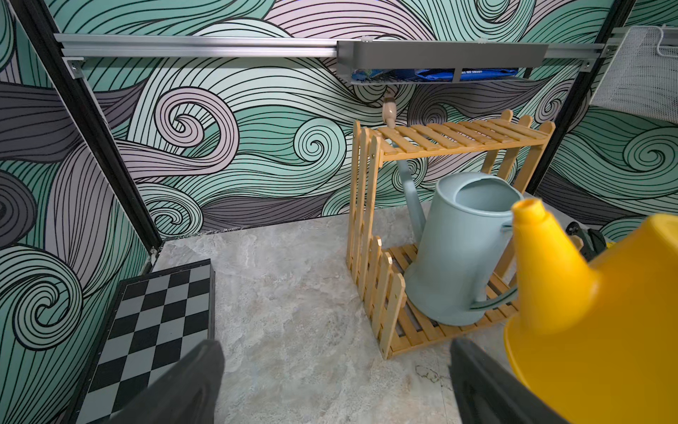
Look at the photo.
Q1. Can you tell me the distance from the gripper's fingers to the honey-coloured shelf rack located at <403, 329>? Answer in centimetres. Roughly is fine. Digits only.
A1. 35

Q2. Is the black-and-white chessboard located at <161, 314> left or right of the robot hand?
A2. left

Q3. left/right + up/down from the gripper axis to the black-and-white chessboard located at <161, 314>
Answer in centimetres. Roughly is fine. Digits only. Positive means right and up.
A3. -28, -22

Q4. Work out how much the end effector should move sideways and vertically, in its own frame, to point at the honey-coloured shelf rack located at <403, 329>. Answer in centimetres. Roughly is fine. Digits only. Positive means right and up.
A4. 12, -25

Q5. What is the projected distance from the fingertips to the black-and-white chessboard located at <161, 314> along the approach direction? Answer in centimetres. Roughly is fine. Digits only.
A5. 22

